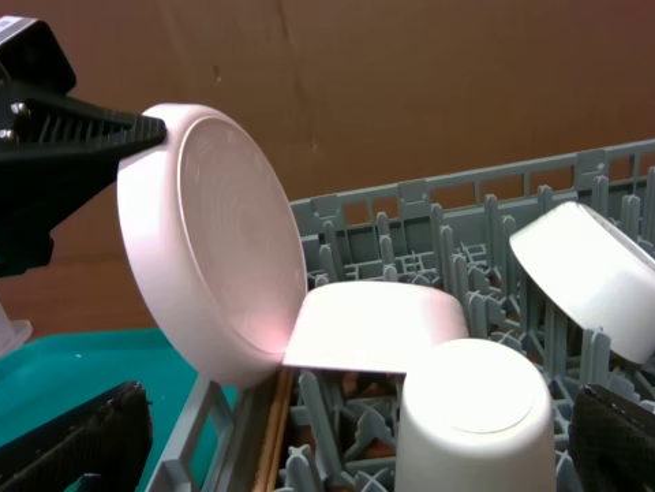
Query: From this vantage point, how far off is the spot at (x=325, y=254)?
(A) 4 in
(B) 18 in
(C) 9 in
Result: B
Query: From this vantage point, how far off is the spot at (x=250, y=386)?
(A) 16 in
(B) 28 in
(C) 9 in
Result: C
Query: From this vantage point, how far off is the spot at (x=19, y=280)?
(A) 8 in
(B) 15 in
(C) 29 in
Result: C
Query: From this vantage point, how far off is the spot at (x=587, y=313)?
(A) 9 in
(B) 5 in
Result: A
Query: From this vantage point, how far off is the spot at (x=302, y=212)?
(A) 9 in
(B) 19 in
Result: B
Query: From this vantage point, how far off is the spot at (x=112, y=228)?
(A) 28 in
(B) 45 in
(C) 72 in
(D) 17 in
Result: A
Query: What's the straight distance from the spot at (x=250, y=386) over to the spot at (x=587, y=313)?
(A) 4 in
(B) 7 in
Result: B
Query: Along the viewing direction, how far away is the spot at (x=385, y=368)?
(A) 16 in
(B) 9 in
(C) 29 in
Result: B
